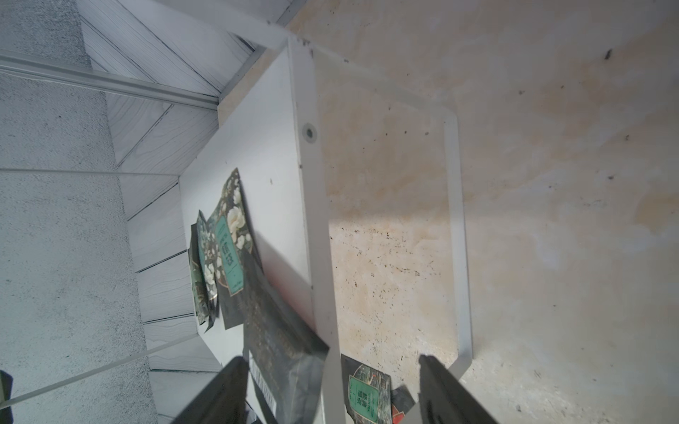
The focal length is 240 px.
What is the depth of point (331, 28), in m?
0.308
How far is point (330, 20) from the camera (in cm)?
30.8
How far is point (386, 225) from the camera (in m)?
0.270
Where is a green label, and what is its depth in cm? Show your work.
Position in the image: (230, 257)
Opposite edges: (220, 217), (238, 292)
Size in the image = √((238 − 220)² + (292 − 217)²) = 77 px
Real size ≈ 5.3 cm
Distance from the camera = focal length × real size / size in the image = 240 × 5.3 / 77 = 16.5 cm
